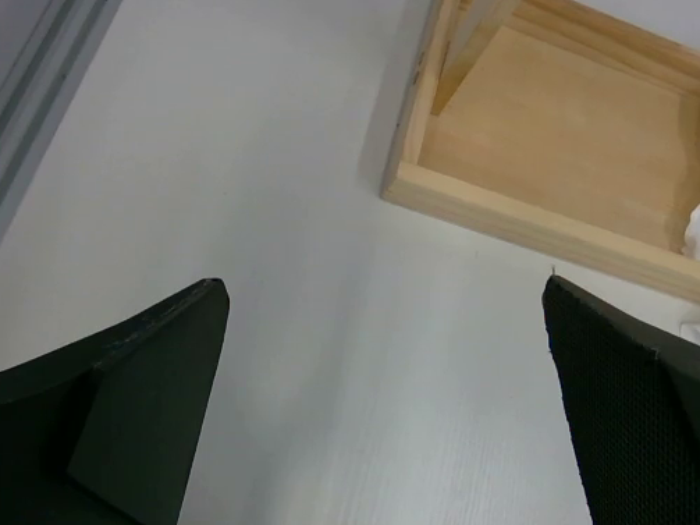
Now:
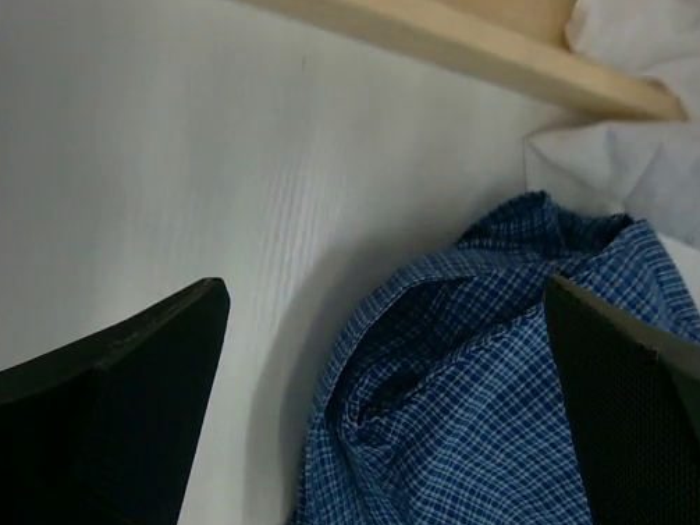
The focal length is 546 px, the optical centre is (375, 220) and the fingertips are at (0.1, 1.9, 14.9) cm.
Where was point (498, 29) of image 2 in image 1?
[616, 235]
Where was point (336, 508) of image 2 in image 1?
out of view
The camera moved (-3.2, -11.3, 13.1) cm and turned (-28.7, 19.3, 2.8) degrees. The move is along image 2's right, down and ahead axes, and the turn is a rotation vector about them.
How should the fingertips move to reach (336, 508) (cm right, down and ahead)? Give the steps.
Same point in image 1: out of view, so can't triangulate
Depth by eye ≈ 29.4 cm
Right of the camera ≈ -2.2 cm
Down from the camera ≈ 15.7 cm
Offset = (right, down, depth) - fingertips = (-2.2, 15.7, 29.4) - (0.1, 1.9, 14.9) = (-2.3, 13.8, 14.5) cm
Would the fingertips close on that exact spot? no
